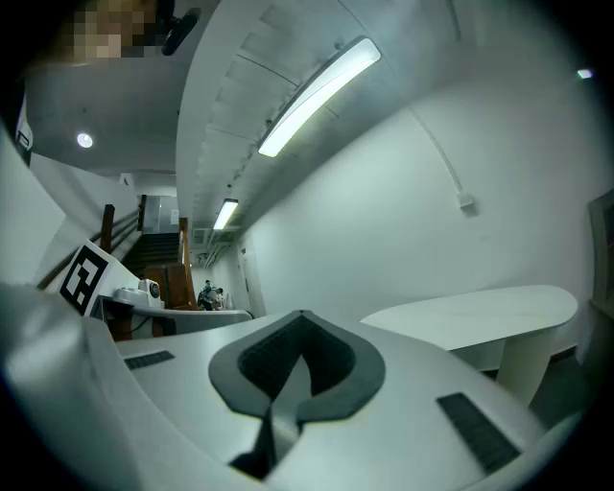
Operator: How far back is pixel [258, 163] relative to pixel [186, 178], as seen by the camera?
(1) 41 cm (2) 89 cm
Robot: (1)
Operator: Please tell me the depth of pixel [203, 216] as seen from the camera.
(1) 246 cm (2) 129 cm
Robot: (1)
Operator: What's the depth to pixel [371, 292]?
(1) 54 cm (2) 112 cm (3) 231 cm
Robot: (2)
